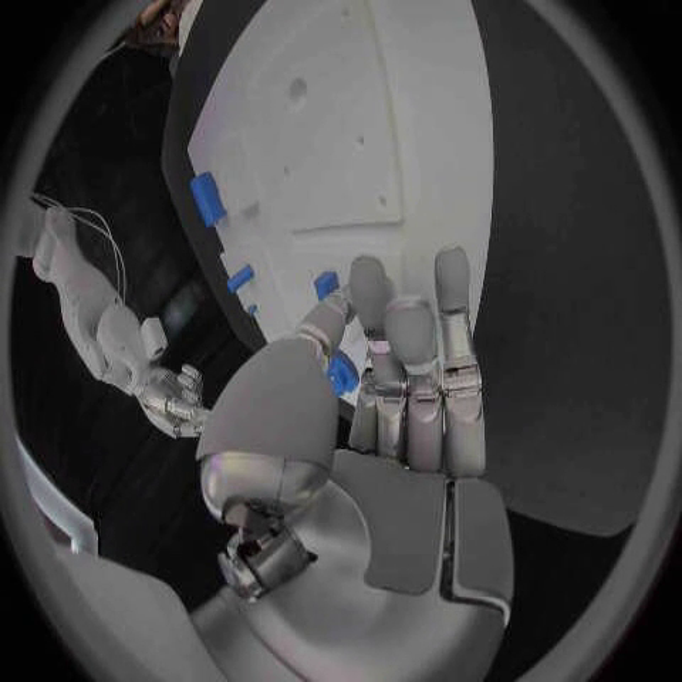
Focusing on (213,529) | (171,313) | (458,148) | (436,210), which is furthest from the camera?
(171,313)

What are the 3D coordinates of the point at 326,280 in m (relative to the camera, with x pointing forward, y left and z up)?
(0.159, 0.015, 0.041)

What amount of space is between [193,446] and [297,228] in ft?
3.641

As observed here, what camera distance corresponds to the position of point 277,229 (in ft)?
0.593

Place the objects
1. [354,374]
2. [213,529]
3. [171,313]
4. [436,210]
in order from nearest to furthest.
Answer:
[436,210], [354,374], [213,529], [171,313]

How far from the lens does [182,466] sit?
71.4 cm

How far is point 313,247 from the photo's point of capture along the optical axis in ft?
0.557

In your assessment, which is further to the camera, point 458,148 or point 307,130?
point 307,130

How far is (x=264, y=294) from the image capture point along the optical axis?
0.904ft

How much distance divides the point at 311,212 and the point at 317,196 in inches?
0.54

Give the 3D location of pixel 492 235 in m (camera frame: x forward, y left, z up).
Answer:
(0.087, -0.087, 0.050)

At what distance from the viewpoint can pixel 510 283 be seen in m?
0.094

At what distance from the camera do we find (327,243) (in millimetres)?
157

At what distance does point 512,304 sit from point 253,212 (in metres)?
0.252

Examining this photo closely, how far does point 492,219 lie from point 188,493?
3.814 ft

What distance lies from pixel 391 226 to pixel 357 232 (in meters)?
0.028

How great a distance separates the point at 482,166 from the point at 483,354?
0.110 metres

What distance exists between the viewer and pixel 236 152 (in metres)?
0.146

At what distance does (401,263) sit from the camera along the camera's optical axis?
0.131 metres

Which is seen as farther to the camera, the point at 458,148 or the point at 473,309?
the point at 473,309

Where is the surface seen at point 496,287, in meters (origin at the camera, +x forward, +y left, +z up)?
(0.101, -0.099, 0.028)

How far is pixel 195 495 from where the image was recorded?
2.028ft

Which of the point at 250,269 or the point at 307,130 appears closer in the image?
the point at 307,130
